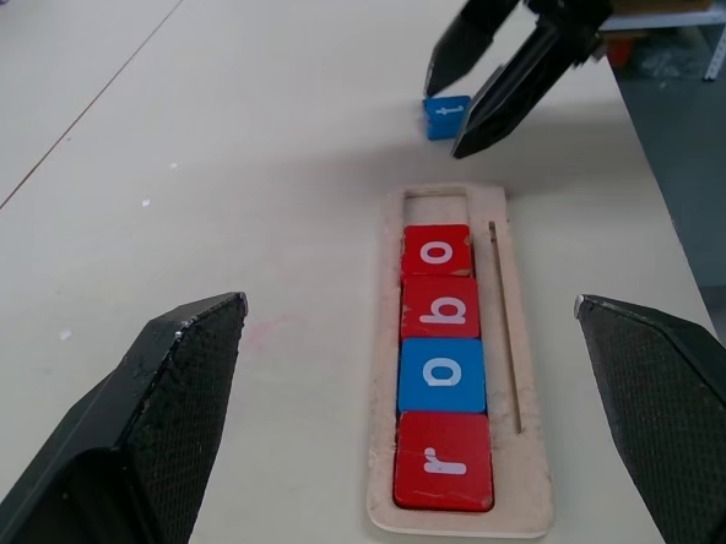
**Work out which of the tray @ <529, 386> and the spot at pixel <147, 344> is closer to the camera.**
the spot at pixel <147, 344>

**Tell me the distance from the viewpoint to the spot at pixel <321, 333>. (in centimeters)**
about 19.5 cm

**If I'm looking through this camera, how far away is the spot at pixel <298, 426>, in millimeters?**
about 169 mm

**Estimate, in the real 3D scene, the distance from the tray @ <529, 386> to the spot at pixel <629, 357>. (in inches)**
about 3.6 in

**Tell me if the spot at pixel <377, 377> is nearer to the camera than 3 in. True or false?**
false

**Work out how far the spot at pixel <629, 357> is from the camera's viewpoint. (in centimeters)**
about 8.3 cm

